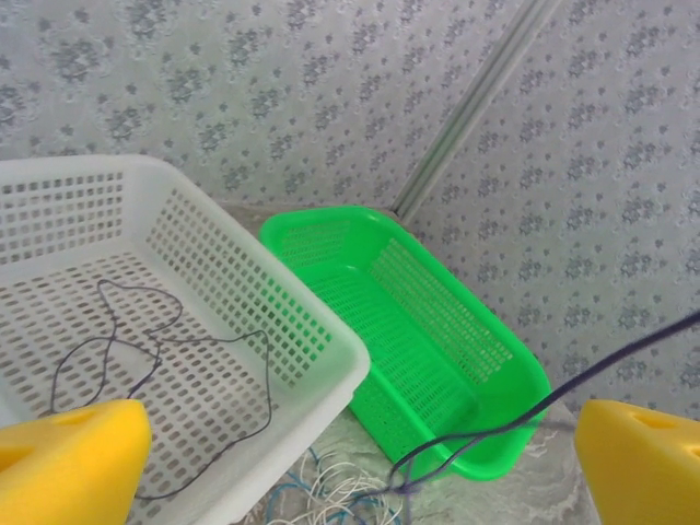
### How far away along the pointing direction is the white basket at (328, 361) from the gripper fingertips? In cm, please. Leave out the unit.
27.5

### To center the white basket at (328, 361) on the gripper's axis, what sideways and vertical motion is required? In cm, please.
3.1 left and 20.1 down

